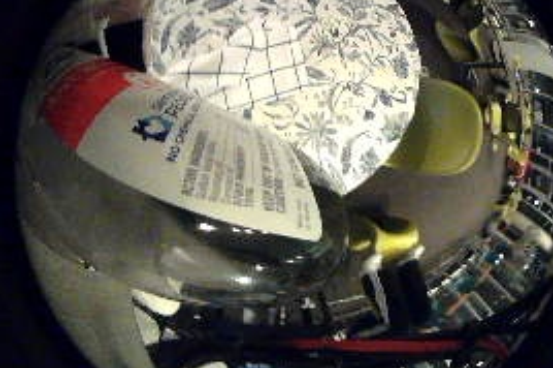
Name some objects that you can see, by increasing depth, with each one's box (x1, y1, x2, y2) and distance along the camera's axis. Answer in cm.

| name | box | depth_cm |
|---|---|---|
| checkered cloth | [163, 21, 312, 112] | 29.8 |
| yellow chair | [349, 215, 421, 263] | 103.9 |

